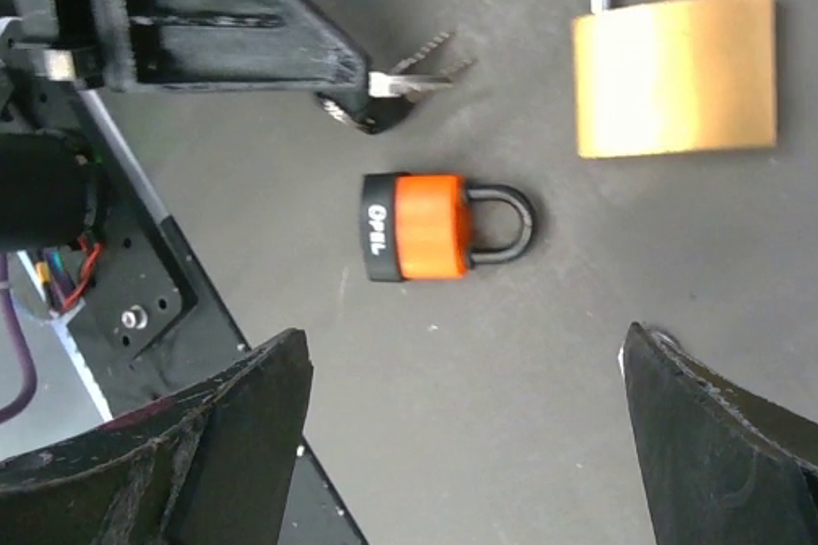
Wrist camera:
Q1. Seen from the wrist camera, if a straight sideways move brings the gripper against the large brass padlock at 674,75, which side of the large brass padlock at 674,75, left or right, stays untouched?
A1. right

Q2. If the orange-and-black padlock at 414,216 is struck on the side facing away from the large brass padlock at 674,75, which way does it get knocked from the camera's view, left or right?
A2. right

